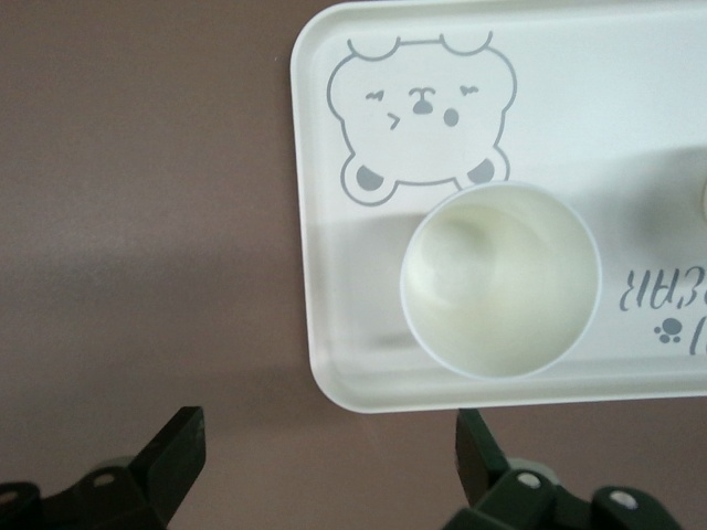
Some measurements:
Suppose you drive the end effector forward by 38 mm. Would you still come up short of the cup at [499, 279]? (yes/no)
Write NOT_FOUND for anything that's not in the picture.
Yes
